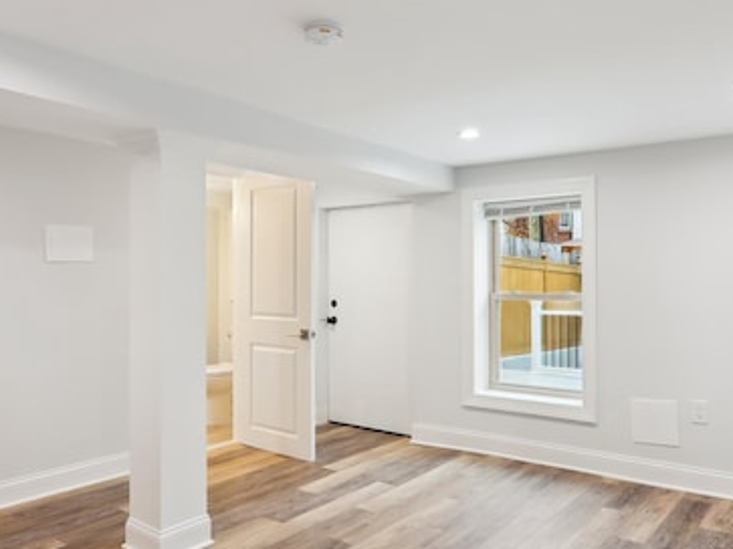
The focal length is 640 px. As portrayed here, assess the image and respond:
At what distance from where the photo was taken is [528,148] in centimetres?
439

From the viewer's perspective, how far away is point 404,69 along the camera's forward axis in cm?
279

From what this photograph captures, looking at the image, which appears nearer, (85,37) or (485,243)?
(85,37)

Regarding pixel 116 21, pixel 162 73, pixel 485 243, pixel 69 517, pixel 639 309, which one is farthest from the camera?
pixel 485 243

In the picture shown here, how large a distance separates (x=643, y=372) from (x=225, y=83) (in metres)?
3.20

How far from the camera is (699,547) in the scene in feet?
10.5

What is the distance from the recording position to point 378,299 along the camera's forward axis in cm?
572

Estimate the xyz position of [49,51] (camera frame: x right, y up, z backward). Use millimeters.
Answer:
(-1241, 871, -2485)

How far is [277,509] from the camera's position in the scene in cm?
363

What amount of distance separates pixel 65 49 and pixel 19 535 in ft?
7.72

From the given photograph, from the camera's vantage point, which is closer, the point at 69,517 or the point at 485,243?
the point at 69,517

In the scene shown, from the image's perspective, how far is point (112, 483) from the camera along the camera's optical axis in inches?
157

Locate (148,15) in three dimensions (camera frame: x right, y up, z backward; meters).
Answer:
(-0.75, 0.89, -2.21)

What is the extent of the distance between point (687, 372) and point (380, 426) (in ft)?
8.35

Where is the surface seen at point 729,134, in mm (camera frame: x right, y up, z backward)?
(2203, 851, -4012)

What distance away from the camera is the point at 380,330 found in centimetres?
570

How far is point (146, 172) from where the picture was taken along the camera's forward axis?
3031 millimetres

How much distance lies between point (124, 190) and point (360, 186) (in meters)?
1.69

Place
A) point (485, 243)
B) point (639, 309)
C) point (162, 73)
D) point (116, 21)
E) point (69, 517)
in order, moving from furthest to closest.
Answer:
point (485, 243), point (639, 309), point (69, 517), point (162, 73), point (116, 21)

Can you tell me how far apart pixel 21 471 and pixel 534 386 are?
11.5 feet

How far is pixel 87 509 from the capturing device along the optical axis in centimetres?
353

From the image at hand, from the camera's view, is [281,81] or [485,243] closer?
[281,81]

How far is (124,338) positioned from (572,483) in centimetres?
305
